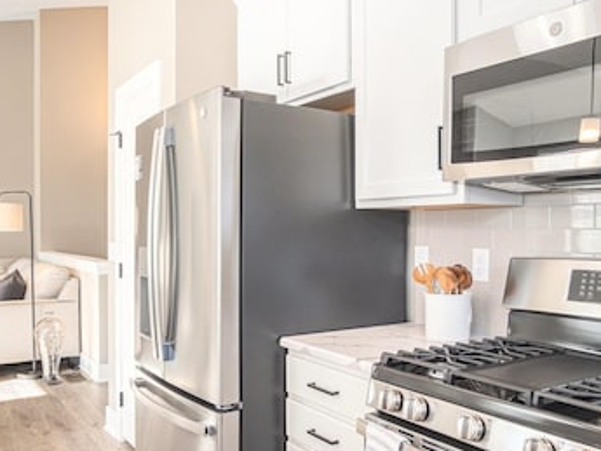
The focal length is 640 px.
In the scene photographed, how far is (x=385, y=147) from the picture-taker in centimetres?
224

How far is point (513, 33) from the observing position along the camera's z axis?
1.73 meters

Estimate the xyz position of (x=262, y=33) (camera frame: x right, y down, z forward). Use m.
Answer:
(-0.17, -0.88, 2.96)

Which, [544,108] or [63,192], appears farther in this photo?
[63,192]

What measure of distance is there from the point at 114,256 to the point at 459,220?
2562 millimetres

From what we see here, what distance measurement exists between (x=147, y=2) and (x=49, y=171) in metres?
3.77

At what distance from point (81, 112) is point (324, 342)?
18.8 feet

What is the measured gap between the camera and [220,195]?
2.16 m

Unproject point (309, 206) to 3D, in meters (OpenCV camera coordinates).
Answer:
(0.03, -0.07, 2.32)

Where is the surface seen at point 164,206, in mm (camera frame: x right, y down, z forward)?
(-526, -72, 2488)

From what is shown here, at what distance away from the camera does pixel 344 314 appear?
7.78 feet

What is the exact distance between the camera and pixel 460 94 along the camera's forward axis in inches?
73.7

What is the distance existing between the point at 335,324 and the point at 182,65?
1.65m

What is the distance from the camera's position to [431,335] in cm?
216

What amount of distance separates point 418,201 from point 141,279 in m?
1.30

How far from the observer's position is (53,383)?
5351mm

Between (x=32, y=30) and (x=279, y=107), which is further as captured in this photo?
(x=32, y=30)

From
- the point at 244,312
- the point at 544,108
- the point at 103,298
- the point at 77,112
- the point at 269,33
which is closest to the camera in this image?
the point at 544,108

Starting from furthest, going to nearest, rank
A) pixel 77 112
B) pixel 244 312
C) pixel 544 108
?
pixel 77 112
pixel 244 312
pixel 544 108

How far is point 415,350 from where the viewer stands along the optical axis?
1.86 m

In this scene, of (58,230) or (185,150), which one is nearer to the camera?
(185,150)

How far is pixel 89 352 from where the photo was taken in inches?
223

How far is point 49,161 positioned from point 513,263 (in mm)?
5993
